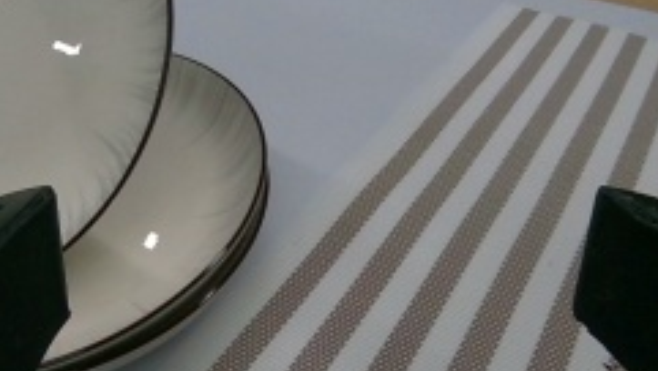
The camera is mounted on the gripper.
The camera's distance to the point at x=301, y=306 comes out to 8.8 inches.
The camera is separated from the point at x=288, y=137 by 11.8 inches.
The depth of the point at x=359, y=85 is 13.4 inches.
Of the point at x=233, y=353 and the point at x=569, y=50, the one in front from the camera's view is the point at x=233, y=353.
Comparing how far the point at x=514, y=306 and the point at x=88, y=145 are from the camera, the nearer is the point at x=88, y=145.
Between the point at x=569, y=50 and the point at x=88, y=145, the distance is 11.9 inches.
